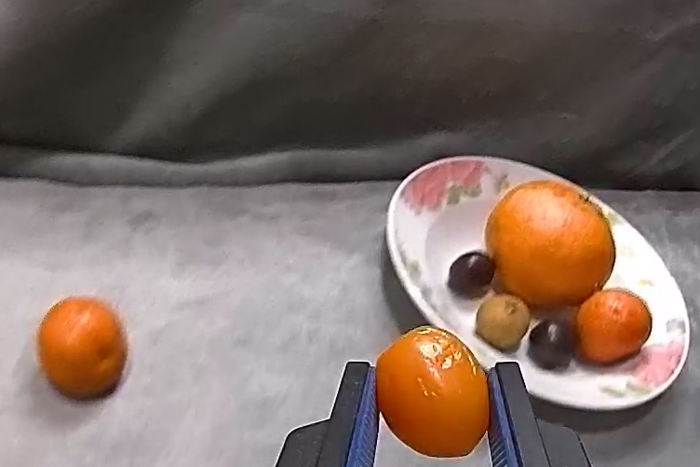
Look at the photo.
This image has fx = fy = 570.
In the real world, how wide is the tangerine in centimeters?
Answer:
2.3 cm.
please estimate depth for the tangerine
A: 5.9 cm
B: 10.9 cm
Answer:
B
